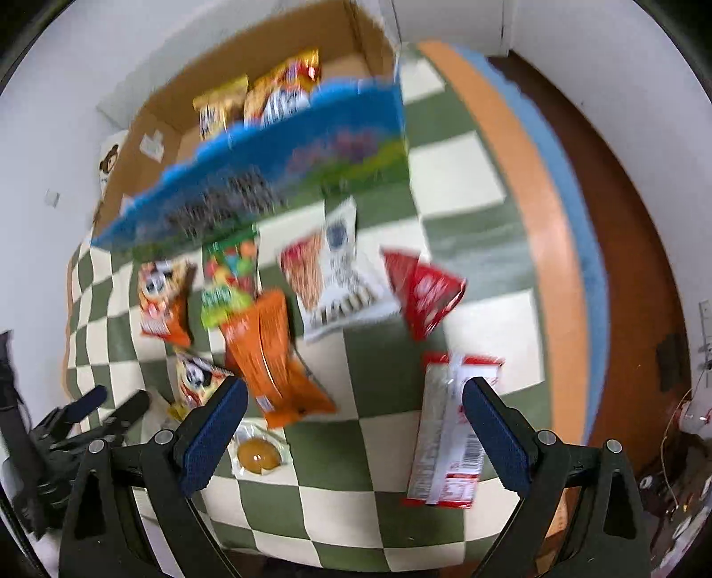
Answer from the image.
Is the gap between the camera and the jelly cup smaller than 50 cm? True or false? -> True
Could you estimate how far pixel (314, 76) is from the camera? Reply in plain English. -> It's about 25 cm away.
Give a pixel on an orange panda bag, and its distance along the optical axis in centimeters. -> (160, 293), 25 cm
